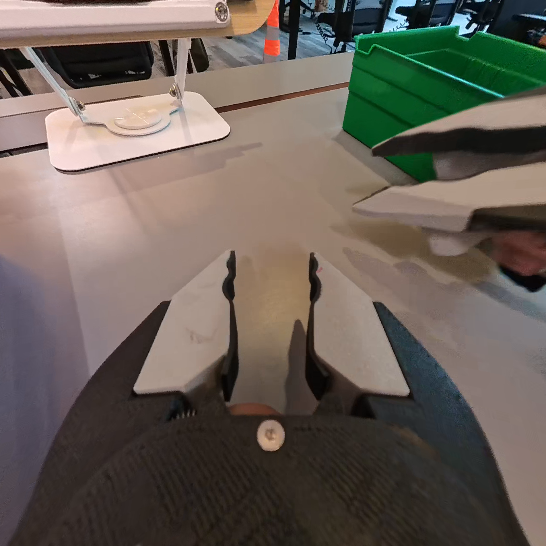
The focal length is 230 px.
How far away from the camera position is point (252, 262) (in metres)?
0.21

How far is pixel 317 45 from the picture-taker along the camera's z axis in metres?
3.24

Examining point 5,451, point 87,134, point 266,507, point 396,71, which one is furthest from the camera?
point 87,134

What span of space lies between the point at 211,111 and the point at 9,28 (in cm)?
23.3

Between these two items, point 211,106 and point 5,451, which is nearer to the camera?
point 5,451

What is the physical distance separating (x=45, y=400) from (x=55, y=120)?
38.1cm

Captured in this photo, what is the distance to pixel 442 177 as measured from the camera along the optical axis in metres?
0.17

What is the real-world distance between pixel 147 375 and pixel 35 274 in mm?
211

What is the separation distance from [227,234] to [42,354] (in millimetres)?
165

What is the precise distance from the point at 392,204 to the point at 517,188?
0.171 ft

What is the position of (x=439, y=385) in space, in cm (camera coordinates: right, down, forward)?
(4.6, 3.1, 6.3)

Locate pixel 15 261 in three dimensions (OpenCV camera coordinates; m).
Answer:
(-0.223, -0.010, 0.200)

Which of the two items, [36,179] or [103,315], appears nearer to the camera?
[103,315]

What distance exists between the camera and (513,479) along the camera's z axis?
0.14m

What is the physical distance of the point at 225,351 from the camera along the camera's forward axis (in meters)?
0.07

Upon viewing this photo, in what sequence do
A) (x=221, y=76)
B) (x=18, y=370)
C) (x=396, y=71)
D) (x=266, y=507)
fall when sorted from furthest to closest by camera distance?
(x=221, y=76), (x=396, y=71), (x=18, y=370), (x=266, y=507)

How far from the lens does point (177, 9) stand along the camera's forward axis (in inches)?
7.80

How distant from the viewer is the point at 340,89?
17.92 inches

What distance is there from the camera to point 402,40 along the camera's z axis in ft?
1.04

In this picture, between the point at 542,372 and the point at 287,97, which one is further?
the point at 287,97

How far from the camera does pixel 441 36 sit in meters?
0.34

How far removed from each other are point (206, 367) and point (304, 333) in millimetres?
121

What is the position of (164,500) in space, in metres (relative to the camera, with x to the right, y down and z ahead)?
(-0.019, 0.041, 0.041)
